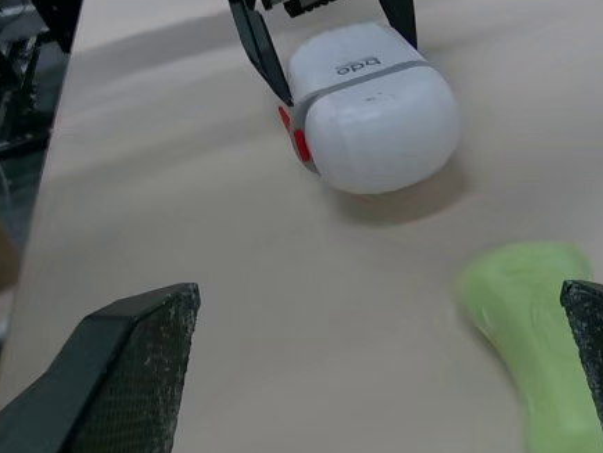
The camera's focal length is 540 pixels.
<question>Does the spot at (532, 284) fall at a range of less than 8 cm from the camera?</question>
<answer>nope</answer>
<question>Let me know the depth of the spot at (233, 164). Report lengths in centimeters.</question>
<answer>Approximately 29.0 cm.</answer>
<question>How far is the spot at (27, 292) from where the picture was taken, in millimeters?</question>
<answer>It's roughly 262 mm from the lens.</answer>
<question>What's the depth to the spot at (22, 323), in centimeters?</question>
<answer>Roughly 24.8 cm.</answer>
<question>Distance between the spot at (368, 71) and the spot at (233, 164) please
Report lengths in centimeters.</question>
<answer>My estimate is 9.0 cm.</answer>
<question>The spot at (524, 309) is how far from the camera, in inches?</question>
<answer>Close to 6.7 in.</answer>
